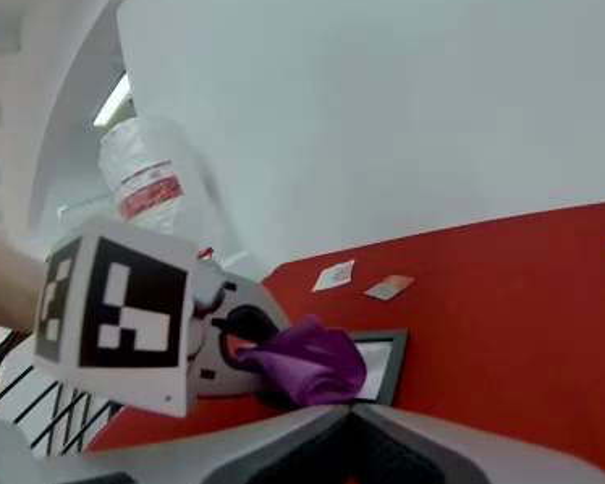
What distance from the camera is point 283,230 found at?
0.790m

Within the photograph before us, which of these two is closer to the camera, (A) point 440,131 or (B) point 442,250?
(B) point 442,250

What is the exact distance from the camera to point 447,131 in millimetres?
508

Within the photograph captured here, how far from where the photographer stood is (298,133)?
67.4 cm

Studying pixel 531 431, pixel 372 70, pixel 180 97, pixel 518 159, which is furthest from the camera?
pixel 180 97

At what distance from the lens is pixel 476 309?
0.243 m

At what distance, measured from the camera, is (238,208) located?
33.04 inches

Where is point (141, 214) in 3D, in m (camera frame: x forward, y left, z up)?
(0.623, 0.430, 0.084)

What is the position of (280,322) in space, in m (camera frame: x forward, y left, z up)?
(0.213, 0.021, -0.072)

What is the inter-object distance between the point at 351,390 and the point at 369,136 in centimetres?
58.8

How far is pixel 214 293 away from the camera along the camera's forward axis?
0.147 m

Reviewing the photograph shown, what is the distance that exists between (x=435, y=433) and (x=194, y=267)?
5.53 inches

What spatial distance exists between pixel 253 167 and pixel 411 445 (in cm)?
79.5

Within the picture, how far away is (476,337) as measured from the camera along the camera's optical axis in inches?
8.01

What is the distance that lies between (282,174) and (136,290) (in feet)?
2.190

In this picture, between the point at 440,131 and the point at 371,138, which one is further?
the point at 371,138

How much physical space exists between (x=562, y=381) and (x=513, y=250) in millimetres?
296

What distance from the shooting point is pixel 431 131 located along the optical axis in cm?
52.5

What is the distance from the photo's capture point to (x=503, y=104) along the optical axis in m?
0.427

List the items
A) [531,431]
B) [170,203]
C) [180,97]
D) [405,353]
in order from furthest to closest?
[180,97] > [170,203] > [405,353] > [531,431]

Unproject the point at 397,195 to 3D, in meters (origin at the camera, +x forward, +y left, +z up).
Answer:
(0.606, -0.241, 0.127)

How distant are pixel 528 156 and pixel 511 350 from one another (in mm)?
528

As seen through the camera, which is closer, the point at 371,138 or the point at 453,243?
the point at 453,243
